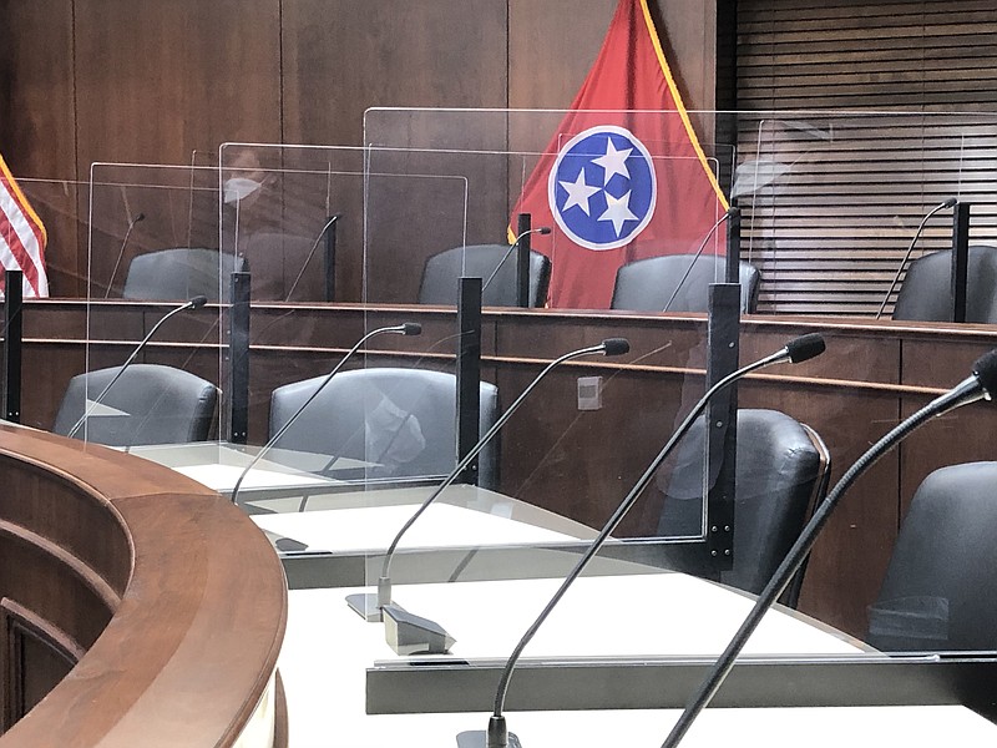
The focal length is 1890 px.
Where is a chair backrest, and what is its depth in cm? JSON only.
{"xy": [383, 421], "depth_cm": 388.1}
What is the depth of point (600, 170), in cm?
423.3
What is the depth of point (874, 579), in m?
3.53
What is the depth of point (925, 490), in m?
3.55
